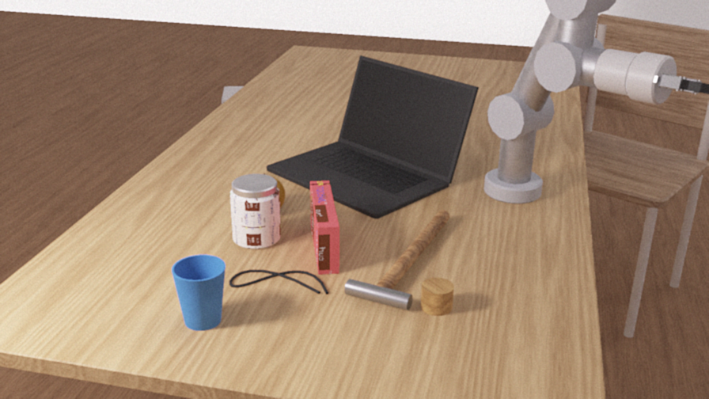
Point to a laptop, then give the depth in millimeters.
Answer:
(389,140), 1822 millimeters

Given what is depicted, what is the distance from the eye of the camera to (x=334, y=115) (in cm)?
213.2

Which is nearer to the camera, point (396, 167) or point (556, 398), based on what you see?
point (556, 398)

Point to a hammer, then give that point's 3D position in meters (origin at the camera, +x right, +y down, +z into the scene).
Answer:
(398,270), at (0.075, 0.120, 1.344)

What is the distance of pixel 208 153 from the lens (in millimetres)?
1873

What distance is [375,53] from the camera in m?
2.730

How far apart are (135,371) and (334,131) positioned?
40.49 inches

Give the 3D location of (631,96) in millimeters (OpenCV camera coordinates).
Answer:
(483, -180, 1379)

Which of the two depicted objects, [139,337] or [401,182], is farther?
[401,182]

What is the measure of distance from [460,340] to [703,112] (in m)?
1.587

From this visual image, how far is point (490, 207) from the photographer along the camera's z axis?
1.629 m

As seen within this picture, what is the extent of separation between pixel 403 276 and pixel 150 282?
16.97 inches

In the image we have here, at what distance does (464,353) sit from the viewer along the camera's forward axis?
1173 mm

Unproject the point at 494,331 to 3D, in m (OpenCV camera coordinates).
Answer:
(0.216, 0.204, 1.225)

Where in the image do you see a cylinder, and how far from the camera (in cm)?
(437, 296), 124.7 cm

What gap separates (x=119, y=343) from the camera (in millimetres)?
1184

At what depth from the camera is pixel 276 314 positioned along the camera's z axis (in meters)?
1.259

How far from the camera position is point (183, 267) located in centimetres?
122.6

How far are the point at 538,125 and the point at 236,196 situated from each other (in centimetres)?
62.8
